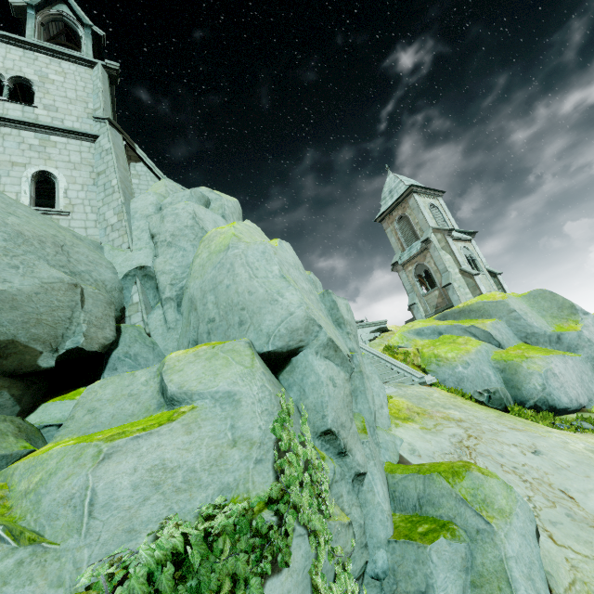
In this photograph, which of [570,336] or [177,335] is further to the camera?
[570,336]

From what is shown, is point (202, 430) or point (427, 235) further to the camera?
point (427, 235)

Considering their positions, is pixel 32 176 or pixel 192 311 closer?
pixel 192 311

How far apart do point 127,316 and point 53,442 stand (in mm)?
5335

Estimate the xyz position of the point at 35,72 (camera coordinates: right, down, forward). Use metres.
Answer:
(-11.57, -9.93, 13.16)

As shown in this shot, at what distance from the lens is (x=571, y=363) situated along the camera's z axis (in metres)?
15.2

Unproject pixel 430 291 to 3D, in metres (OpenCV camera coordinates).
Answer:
(12.86, -0.49, 28.67)

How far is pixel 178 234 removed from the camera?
10.1 m

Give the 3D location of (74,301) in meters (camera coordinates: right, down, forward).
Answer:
(-5.08, 0.10, 6.79)

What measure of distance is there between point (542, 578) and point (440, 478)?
2.06 m

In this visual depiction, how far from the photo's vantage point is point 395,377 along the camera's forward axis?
551 inches

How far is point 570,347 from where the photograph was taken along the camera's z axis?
16.2 metres

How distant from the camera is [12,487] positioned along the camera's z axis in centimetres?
371

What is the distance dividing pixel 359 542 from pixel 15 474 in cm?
544

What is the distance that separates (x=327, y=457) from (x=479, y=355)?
520 inches

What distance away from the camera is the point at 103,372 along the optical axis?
754 centimetres

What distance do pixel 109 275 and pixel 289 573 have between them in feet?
30.8

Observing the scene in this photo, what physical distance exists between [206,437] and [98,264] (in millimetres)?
7845

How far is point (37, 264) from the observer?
616 centimetres

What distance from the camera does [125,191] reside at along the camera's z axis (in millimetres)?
11906

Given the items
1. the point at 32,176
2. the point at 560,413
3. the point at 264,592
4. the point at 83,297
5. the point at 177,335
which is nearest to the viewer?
the point at 264,592

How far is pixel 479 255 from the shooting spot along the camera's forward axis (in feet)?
96.1

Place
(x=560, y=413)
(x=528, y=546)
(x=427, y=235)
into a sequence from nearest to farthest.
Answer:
(x=528, y=546)
(x=560, y=413)
(x=427, y=235)
